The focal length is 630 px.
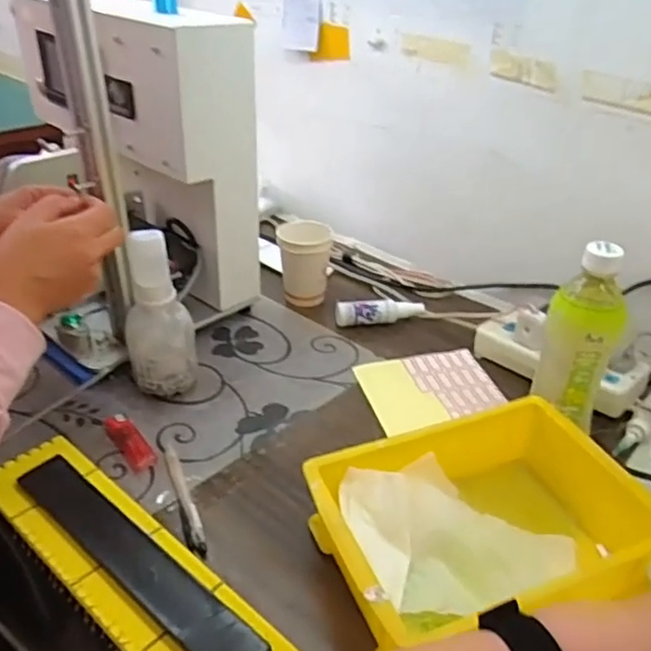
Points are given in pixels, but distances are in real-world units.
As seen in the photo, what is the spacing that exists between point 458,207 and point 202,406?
17.74 inches

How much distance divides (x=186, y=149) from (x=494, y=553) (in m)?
0.494

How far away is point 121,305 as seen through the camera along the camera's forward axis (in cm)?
68.8

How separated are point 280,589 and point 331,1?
0.745 meters

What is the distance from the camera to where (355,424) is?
65.5 cm

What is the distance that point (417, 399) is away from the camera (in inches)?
27.10

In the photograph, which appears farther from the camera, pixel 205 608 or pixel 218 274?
pixel 218 274

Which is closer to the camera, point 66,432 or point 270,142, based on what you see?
point 66,432

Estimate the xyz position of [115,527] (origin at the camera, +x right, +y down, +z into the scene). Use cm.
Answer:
(-17.7, 17.1, 52.9)

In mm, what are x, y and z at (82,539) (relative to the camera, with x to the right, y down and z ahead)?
(-200, 177, 518)

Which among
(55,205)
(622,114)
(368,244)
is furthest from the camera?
(368,244)

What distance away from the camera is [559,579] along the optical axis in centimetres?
49.4

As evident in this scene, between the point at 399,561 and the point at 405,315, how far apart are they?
381 millimetres

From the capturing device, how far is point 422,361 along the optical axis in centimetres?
74.6

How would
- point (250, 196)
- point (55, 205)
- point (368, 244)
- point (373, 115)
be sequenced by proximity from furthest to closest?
1. point (368, 244)
2. point (373, 115)
3. point (250, 196)
4. point (55, 205)

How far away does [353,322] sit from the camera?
79.8 centimetres

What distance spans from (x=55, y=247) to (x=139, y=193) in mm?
279

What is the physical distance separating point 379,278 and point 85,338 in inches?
16.01

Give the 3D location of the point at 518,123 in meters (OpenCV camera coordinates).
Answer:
(0.230, -0.240, 0.749)

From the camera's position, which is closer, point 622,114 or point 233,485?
point 233,485

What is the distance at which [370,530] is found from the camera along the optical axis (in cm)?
50.3

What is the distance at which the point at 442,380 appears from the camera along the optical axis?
28.13 inches

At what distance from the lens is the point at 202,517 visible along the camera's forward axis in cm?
55.1
